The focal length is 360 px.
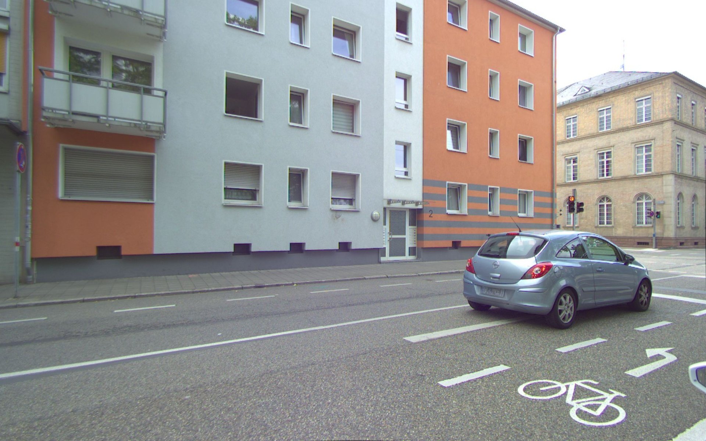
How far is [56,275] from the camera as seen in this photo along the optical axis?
9393 millimetres

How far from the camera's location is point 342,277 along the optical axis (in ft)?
35.8

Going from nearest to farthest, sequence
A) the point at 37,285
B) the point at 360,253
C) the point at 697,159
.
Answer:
the point at 37,285
the point at 360,253
the point at 697,159

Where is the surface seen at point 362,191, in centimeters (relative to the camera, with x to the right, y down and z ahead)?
(26, -117, 1399)

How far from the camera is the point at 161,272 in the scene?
10.6 meters

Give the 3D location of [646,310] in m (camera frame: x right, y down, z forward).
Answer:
(5.23, 1.50, 6.49)

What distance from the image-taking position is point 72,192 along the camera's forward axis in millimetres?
9692

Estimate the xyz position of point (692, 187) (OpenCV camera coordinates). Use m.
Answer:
(29.94, -3.02, 32.14)

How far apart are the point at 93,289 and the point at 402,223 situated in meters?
10.9

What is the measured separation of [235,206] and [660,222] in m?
33.9

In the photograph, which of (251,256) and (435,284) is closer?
(435,284)

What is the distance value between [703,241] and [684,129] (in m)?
10.1

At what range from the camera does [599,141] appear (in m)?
33.6

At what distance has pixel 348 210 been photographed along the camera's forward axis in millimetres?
13665

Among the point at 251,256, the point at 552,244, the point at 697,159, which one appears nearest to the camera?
the point at 552,244

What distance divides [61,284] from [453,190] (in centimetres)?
1486

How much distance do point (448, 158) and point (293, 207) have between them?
773 cm

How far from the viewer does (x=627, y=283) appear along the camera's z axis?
6396 mm

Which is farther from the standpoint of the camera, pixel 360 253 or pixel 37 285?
pixel 360 253

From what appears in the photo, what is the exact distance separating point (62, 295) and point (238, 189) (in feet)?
18.2

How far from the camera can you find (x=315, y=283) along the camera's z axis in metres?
9.92

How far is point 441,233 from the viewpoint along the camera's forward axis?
52.8 ft

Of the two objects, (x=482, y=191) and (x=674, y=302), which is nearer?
(x=674, y=302)
